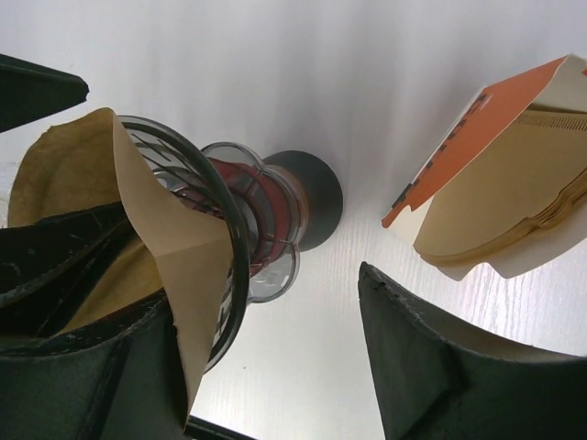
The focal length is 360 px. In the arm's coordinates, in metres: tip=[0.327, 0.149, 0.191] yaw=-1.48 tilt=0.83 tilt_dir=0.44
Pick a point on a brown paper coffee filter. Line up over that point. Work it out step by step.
Brown paper coffee filter: pixel (525, 183)
Going straight down, the gripper lands at: (284, 271)
Gap right in the image: about 0.107 m
Gap up in the image: about 0.038 m
Image right, in the arm's axes = (cos(yaw), sin(yaw)) = (cos(-1.48), sin(-1.48)) = (0.091, -0.996)
Image up, in the arm's axes = (-sin(yaw), cos(yaw)) = (0.996, 0.091)
Move = gap right * image right + gap up * image up = 0.107 * (0.091, -0.996) + 0.038 * (0.996, 0.091) = (0.048, -0.103) m
Target = tip + move = (0.327, 0.149) + (0.048, -0.103) = (0.375, 0.046) m
Distance to move = sqrt(0.048^2 + (-0.103)^2) = 0.114 m
Lined up to begin with (within 0.02 m)? 0.114 >= 0.02, so no
